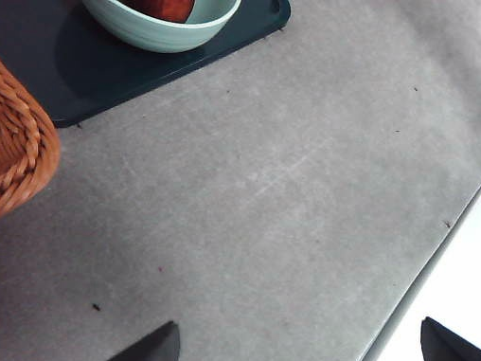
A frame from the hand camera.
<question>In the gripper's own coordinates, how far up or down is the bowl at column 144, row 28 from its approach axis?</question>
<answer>9.5 cm up</answer>
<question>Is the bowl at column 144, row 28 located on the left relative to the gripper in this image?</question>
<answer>yes</answer>
